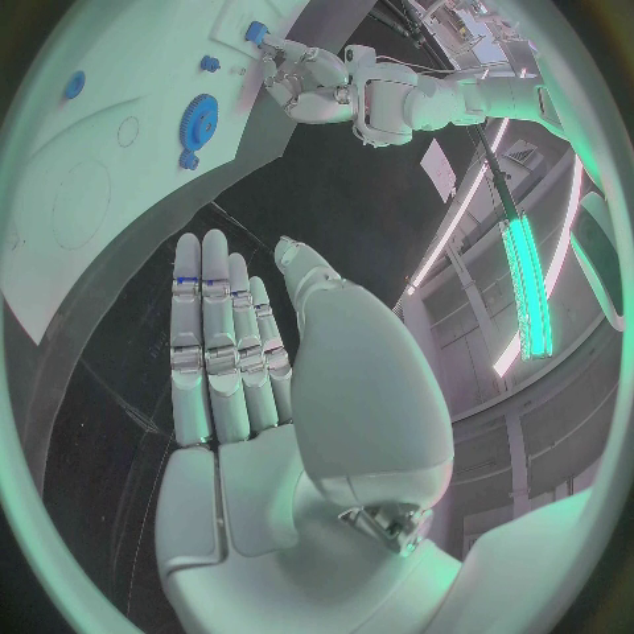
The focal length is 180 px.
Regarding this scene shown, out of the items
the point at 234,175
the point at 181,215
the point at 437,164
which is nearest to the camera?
the point at 181,215

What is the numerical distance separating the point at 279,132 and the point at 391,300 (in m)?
1.155

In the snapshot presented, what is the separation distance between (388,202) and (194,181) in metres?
1.083

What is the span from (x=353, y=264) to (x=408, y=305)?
165.5cm

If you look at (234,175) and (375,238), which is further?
(375,238)

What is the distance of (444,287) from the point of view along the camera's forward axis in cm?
256.2

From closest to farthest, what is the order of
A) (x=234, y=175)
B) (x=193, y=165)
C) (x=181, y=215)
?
(x=193, y=165), (x=181, y=215), (x=234, y=175)

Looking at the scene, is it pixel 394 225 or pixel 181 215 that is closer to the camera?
pixel 181 215

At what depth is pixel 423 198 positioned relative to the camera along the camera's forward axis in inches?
37.02

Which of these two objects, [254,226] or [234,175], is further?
[254,226]

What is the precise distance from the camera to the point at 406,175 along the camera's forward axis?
886 millimetres

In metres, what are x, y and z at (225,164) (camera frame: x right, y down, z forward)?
(-0.173, -0.248, 0.288)

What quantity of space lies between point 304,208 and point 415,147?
31.06 inches

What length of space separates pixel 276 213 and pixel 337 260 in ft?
1.480

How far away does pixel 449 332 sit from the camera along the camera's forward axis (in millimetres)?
2332

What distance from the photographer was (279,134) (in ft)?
1.501

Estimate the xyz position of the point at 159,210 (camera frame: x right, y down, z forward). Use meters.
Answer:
(-0.210, -0.118, 0.177)

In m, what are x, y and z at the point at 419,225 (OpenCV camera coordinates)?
(0.743, -0.499, 1.022)

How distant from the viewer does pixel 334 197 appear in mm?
953

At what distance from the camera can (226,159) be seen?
0.911 ft

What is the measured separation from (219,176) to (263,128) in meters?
0.162

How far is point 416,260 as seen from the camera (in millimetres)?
1133

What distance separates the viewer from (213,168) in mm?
254
